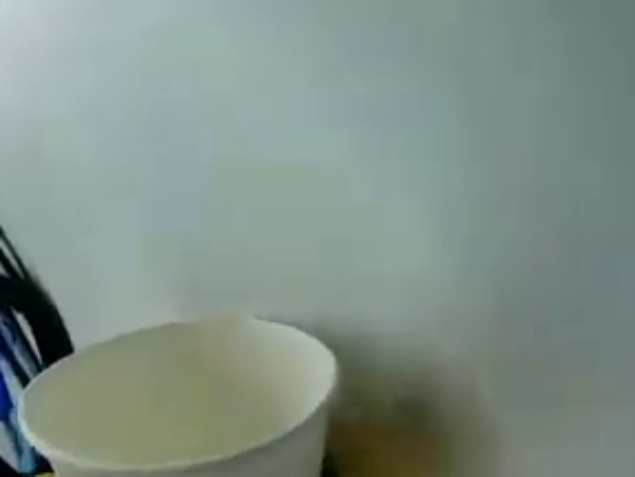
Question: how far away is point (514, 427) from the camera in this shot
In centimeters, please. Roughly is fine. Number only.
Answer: 10

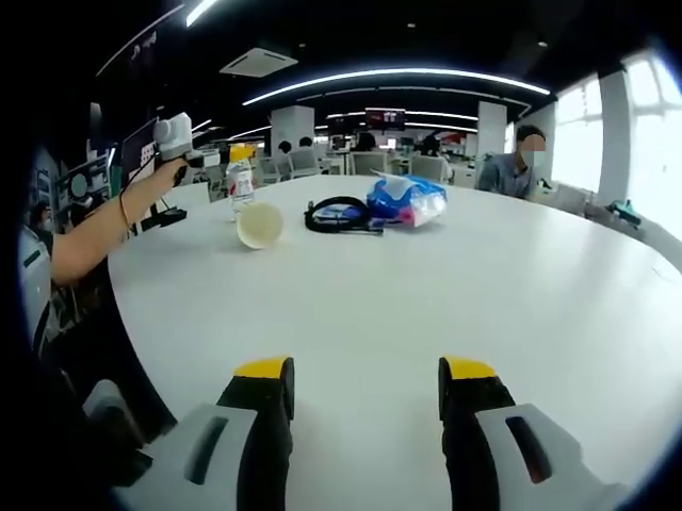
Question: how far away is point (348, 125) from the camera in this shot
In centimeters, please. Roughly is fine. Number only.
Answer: 435

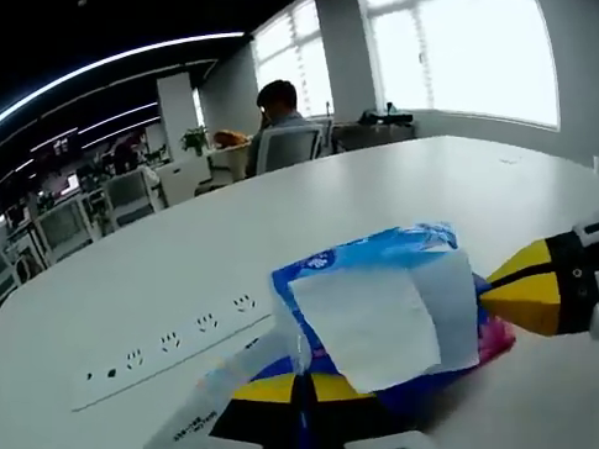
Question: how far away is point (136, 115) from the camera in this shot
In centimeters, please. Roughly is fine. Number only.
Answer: 474

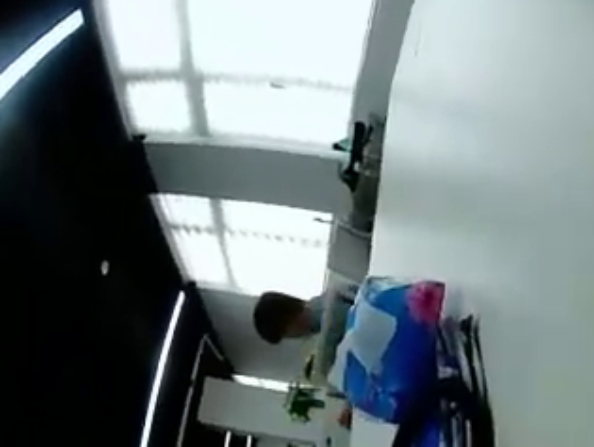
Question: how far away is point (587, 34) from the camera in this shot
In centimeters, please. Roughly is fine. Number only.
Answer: 18

